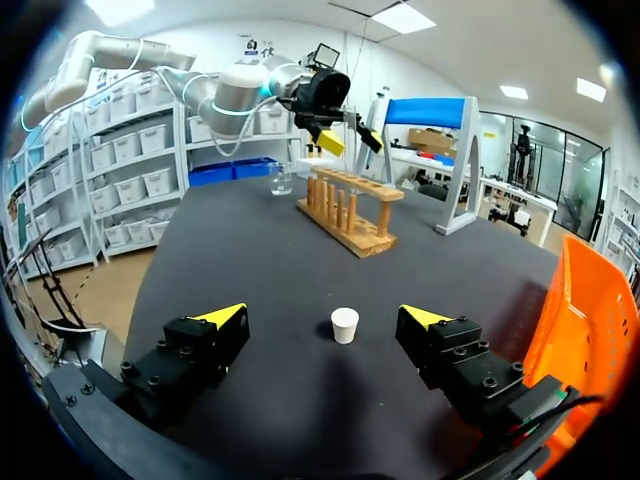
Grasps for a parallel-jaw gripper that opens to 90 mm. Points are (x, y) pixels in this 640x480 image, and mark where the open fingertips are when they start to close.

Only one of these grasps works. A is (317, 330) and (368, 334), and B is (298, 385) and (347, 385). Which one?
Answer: A

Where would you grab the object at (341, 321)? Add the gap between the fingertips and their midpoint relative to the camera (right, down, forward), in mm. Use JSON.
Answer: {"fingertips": [[318, 331], [367, 331]], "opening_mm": 41, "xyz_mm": [15, 82, 162]}

